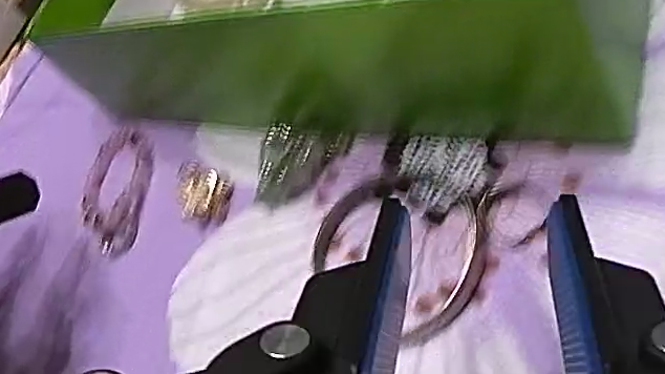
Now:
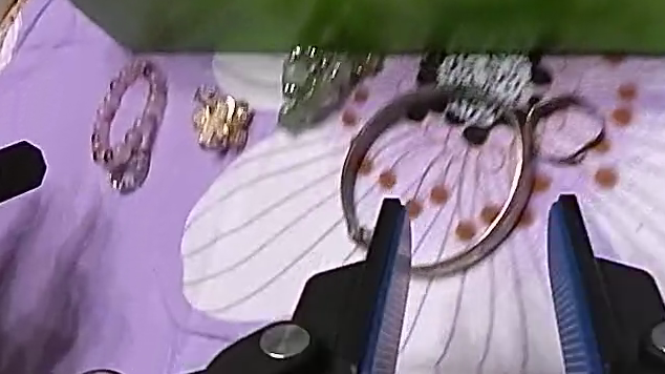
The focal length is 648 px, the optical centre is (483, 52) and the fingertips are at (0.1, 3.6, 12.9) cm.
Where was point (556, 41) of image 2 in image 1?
[510, 128]
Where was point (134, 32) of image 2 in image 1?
[120, 97]
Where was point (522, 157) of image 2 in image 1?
[474, 240]
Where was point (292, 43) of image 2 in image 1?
[268, 122]
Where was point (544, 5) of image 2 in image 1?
[500, 94]
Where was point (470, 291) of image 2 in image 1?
[428, 359]
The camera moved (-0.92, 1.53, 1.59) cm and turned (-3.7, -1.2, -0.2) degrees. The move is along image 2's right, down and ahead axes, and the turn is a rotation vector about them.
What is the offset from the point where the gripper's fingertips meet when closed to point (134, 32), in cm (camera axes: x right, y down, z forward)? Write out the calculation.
In image 1: (120, 97)
Lens distortion: too large to triangulate
Depth ≈ 27.0 cm
Right of the camera ≈ -16.2 cm
Down from the camera ≈ -1.0 cm
From the fingertips = (right, down, depth) − fingertips = (-16.2, -1.0, 27.0) − (0.1, 3.6, 12.9) = (-16.3, -4.6, 14.1) cm
Is that point where the fingertips would close? no
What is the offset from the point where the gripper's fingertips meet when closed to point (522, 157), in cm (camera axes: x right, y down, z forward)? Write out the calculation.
In image 1: (474, 240)
Lens distortion: too large to triangulate
Depth ≈ 17.9 cm
Right of the camera = (x − centre x) × depth / focal length = (522 − 483) × 17.9 / 648 = 1.1 cm
Down from the camera = (y − centre y) × depth / focal length = (157 − 52) × 17.9 / 648 = 2.9 cm
From the fingertips = (right, down, depth) − fingertips = (1.1, 2.9, 17.9) − (0.1, 3.6, 12.9) = (1.0, -0.7, 5.0) cm
Is that point where the fingertips would close? no
